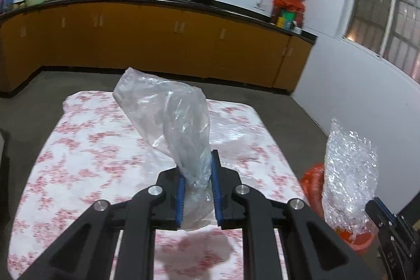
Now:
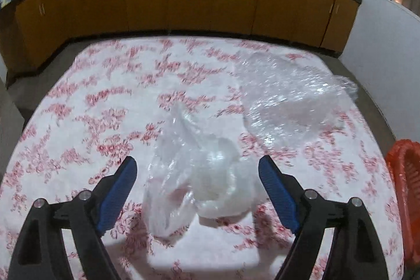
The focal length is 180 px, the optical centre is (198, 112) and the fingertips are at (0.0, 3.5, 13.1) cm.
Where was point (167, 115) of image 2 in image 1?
[144, 151]
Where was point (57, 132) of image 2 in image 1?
[71, 158]
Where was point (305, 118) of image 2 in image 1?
[224, 153]
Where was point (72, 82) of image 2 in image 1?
[74, 123]
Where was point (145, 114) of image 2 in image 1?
[130, 150]
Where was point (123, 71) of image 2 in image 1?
[112, 120]
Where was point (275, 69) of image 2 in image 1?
[208, 124]
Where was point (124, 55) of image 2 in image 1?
[110, 106]
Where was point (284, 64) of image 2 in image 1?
[214, 120]
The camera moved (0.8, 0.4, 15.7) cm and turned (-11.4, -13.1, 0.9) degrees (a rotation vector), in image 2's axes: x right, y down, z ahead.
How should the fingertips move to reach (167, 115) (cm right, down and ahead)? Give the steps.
In image 1: (144, 151)
Lens distortion: too large to triangulate
Estimated depth ≈ 20.5 cm
Right of the camera = (x - centre x) × depth / focal length = (167 - 198) × 20.5 / 180 = -3.5 cm
Down from the camera = (y - centre y) × depth / focal length = (115 - 112) × 20.5 / 180 = 0.3 cm
From the fingertips = (right, down, depth) - fingertips = (-3.5, 0.3, 20.5) - (0.0, 3.5, 13.1) = (-3.5, -3.2, 7.4) cm
Between the fingers? no
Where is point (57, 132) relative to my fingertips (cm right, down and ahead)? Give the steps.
In image 1: (71, 158)
Lens distortion: large, but it mostly cancels out here
With the camera's turn undone = (71, 158) rotated by (11.4, 13.1, -0.9) degrees = (128, 119)
Parallax in x = 128 - 57 = 71 px
Pixels from centre = 128 - 198 = -70 px
Depth = (focal length × move right - pixels from centre × move ahead) / parallax = (180 × 0.8 - (-70) × 15.7) / 71 = (144 - (-1099)) / 71 = 1243 / 71 = 17.5 cm
Right of the camera ≈ -17.9 cm
Down from the camera ≈ 2.5 cm
From the fingertips = (right, down, depth) - fingertips = (-17.9, 2.5, 17.5) - (0.0, 3.5, 13.1) = (-17.9, -1.0, 4.4) cm
Between the fingers? no
